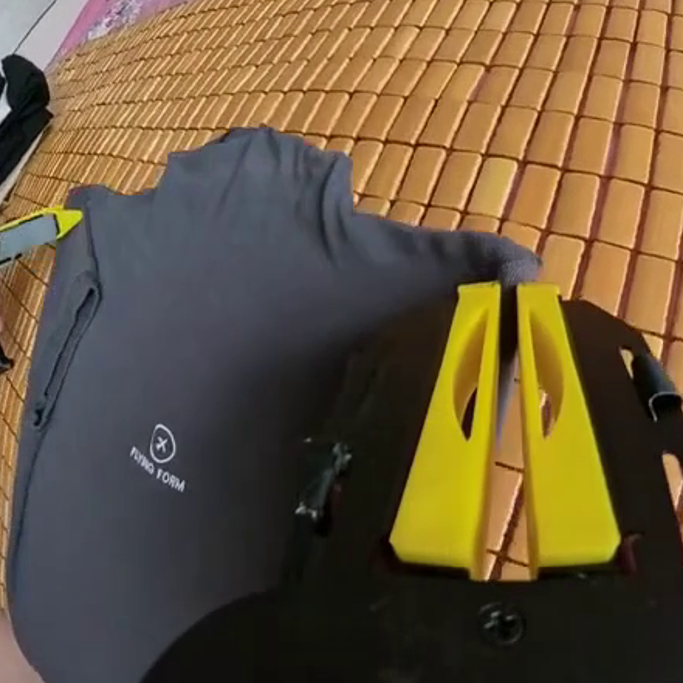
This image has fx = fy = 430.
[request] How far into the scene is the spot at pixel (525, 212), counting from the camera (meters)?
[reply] 0.210 m
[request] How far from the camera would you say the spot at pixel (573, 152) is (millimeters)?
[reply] 202 mm
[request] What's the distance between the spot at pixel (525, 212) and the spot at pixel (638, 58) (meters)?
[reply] 0.142 m
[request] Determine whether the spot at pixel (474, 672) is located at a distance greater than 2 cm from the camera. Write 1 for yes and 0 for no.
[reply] 1
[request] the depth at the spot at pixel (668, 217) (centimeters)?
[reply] 16.8 cm
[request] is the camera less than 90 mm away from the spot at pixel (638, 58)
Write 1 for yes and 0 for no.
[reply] 0
